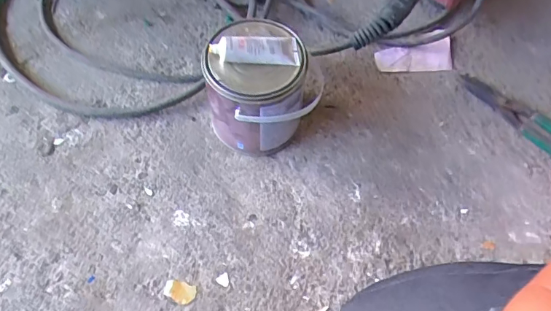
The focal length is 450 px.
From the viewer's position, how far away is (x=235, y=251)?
0.701 metres

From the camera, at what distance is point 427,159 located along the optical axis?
789 millimetres

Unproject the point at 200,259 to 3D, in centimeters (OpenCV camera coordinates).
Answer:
(-11.7, 16.1, 69.3)

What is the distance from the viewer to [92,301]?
665 millimetres

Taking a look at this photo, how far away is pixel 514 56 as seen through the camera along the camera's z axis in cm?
92.2

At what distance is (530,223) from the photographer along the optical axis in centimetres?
74.4

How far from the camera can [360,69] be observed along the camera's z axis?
85.7 cm

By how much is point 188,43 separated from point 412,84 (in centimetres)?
44.5

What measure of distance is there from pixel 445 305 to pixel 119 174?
0.543 m

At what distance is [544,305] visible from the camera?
25.5 cm

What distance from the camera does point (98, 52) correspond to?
2.844 feet

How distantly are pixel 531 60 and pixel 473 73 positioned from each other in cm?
14.7

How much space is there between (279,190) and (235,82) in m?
0.207

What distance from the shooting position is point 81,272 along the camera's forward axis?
0.684 m

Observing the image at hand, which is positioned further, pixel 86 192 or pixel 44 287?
pixel 86 192

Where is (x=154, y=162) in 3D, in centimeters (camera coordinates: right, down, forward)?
(-20.7, 1.2, 76.4)

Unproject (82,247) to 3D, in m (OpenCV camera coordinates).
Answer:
(-0.304, 0.144, 0.704)

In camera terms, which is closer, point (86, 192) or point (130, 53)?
point (86, 192)

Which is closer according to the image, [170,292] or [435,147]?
[170,292]

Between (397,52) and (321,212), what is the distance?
38.6cm

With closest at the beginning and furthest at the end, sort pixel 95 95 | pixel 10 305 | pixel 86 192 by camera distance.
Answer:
pixel 10 305 < pixel 86 192 < pixel 95 95

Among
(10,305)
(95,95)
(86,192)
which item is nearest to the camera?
(10,305)

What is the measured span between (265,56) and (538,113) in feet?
1.786
